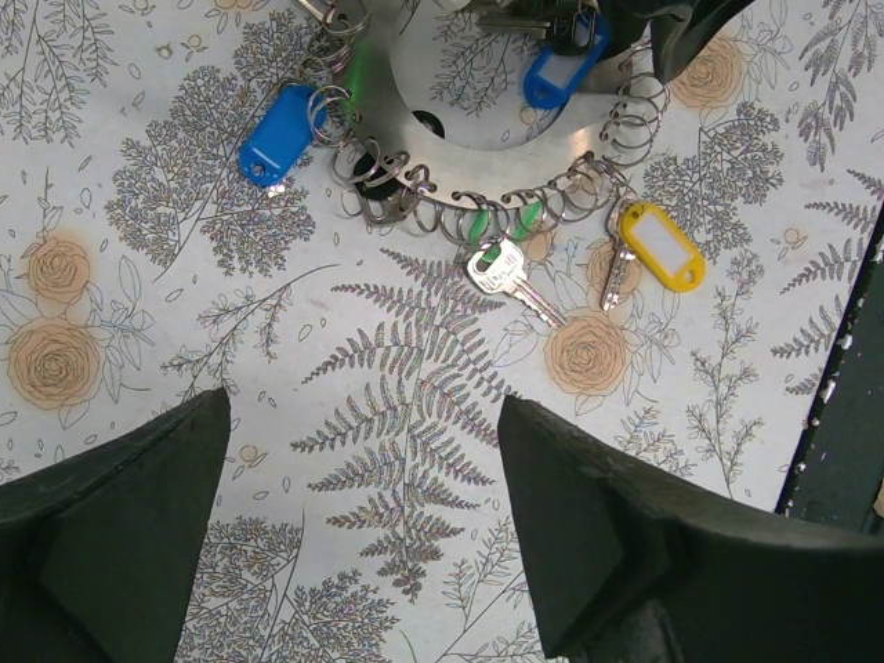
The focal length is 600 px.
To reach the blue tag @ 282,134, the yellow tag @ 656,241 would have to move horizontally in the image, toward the left.
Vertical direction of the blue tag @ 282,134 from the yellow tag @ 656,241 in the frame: up
